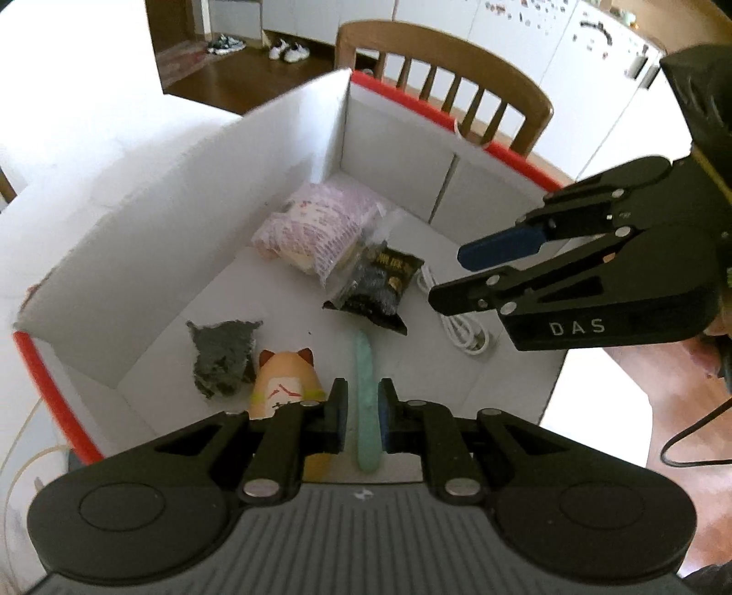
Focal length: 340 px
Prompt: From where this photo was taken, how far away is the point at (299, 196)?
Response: About 23.1 centimeters.

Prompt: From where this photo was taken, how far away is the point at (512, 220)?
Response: About 23.5 centimeters.

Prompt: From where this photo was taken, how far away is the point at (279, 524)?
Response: About 4.9 centimeters.

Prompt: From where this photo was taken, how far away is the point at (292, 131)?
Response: About 21.7 centimeters.

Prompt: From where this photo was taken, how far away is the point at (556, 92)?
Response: About 119.9 centimeters.

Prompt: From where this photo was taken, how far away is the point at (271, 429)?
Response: About 8.4 centimeters.

